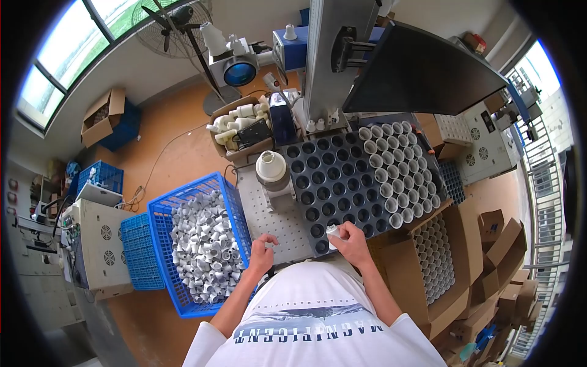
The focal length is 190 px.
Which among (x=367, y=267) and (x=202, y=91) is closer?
(x=367, y=267)

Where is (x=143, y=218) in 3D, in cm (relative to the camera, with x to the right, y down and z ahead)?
(-115.6, 20.8, 110.2)

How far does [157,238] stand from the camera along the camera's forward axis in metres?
1.00

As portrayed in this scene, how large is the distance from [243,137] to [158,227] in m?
1.10

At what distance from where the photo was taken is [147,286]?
99.2cm

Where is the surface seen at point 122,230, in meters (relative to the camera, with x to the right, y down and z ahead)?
(-1.408, 0.323, 1.047)

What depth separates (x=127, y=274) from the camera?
0.99 meters

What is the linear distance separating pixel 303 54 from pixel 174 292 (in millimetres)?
1431

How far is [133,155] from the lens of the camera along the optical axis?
158.4 centimetres

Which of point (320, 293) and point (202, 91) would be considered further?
point (202, 91)

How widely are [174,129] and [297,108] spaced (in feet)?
5.18

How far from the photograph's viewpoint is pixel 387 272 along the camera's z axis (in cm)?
77.1

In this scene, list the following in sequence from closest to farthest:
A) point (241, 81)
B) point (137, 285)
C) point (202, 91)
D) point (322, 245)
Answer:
point (241, 81) → point (322, 245) → point (137, 285) → point (202, 91)

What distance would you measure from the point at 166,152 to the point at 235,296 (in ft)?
5.82

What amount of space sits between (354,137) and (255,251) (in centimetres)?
50.6

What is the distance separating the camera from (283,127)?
0.89m

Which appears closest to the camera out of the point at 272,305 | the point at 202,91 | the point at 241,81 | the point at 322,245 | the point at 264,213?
the point at 272,305

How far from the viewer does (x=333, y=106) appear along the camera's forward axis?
0.57m

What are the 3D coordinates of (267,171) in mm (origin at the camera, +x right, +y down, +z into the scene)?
(-50, -41, 371)

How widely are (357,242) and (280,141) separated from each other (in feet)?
2.19

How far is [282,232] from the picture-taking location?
62.5cm

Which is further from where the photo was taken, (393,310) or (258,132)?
(258,132)

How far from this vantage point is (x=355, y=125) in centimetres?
68.7
